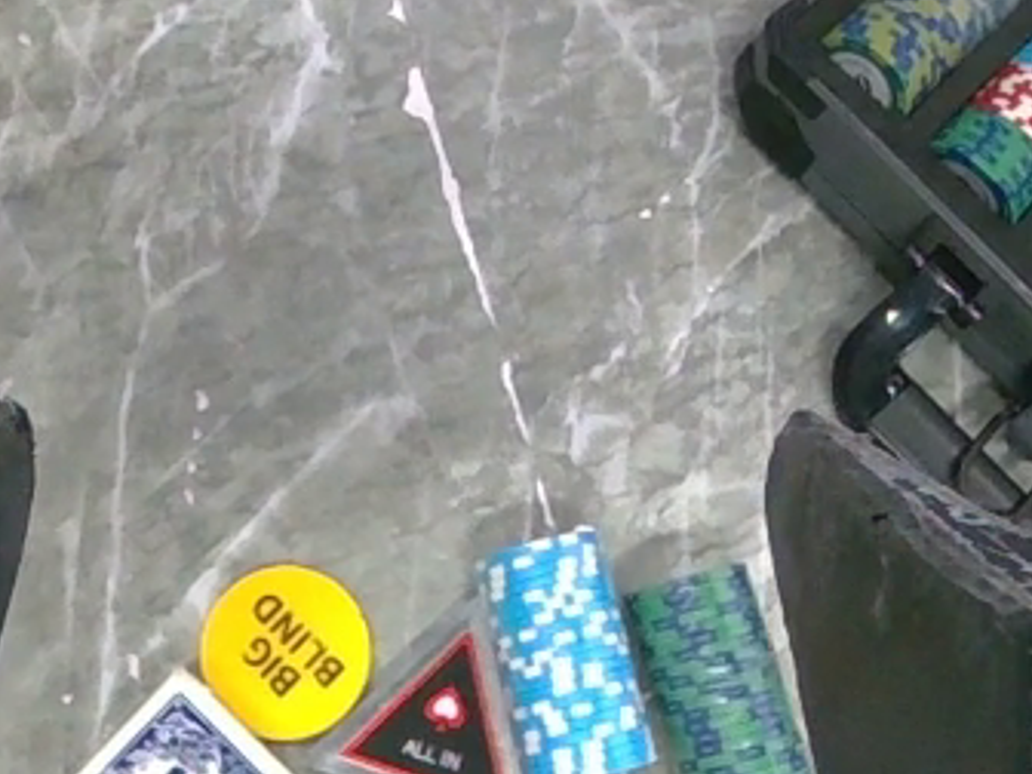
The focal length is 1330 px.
1. The yellow button seen at [281, 625]: how wide? Reply in plain English.
Somewhere near 4.9cm.
2. How far into the scene is the yellow button seen at [281, 625], counting from the camera? Reply in plain English.
39.3cm.
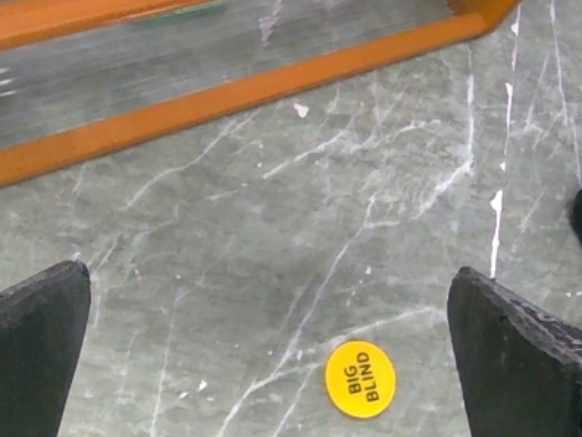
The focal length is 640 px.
3. How far into the scene is the yellow button seen at [359, 372], counting from the camera? Reply in plain English.
42.5cm.
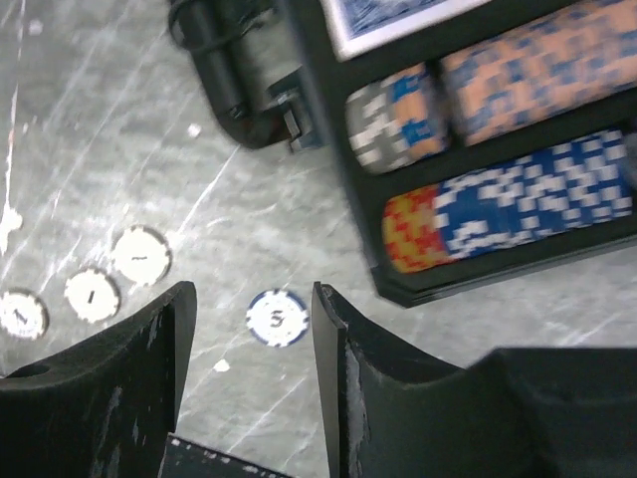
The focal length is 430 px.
4. How far into the scene is the blue-and-white poker chip seen at [276, 316], counting from the camera? Reply in plain English.
28.2cm.
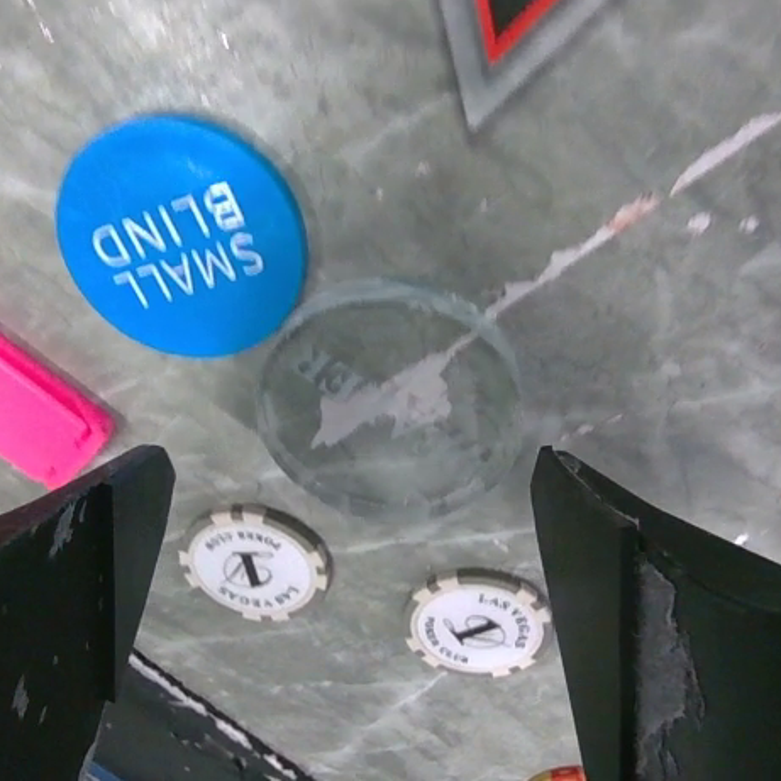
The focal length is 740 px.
5. How far into the scene is the blue button seen at [178, 214], counting from the camera? Reply in plain English.
14.0cm.
